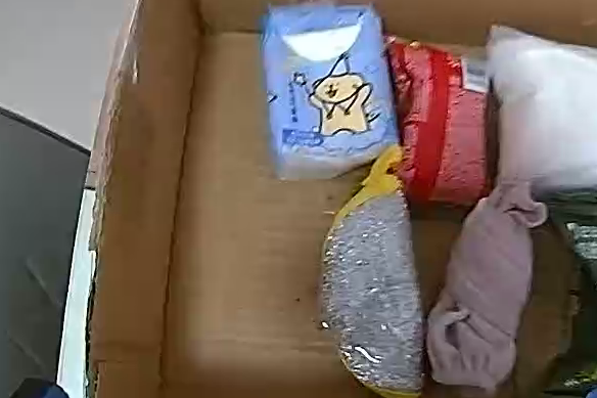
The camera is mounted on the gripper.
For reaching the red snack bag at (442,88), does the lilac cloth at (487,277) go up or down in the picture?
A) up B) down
A
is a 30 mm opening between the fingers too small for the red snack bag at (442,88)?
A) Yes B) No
A
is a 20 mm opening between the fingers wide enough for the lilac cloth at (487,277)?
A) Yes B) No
B
